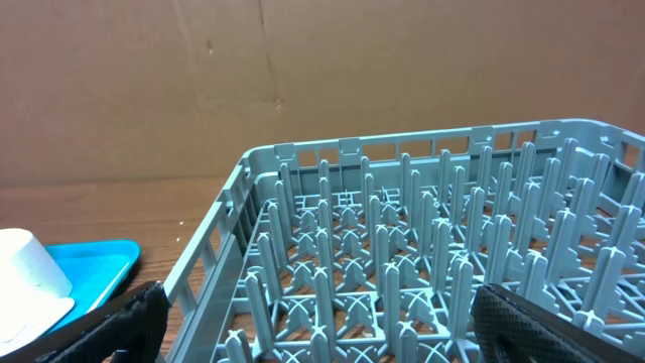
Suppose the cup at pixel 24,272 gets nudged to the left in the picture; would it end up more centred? no
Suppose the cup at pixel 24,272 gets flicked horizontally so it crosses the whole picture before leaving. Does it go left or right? right
